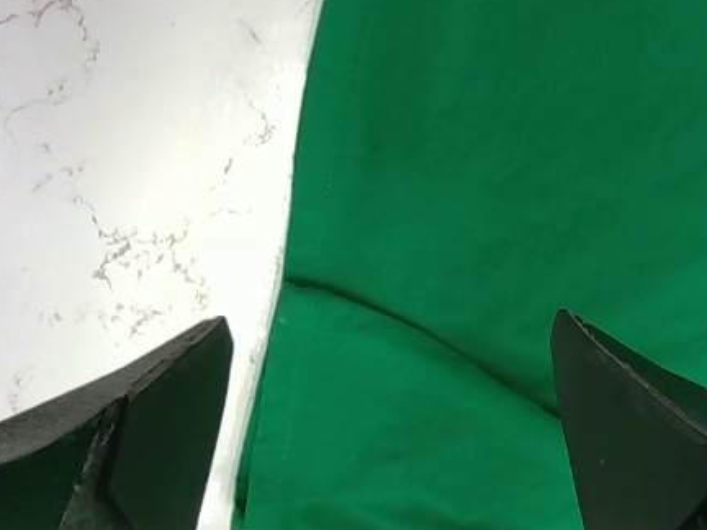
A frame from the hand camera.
Between pixel (x=683, y=166) and pixel (x=226, y=483), the more distant from the lens is pixel (x=226, y=483).
As far as I can tell, the green cloth at pixel (x=517, y=185) is 26.4 cm from the camera.
The image puts pixel (x=588, y=264) at a depth of 27.0 cm.
Pixel (x=553, y=301) lies at roughly 27.5 cm from the camera.
Relative to the camera, pixel (x=607, y=105) sits at a depth of 25.2 cm.
Measured in 3D, the distance from the green cloth at pixel (x=517, y=185) to pixel (x=393, y=288) is 6.9 cm.
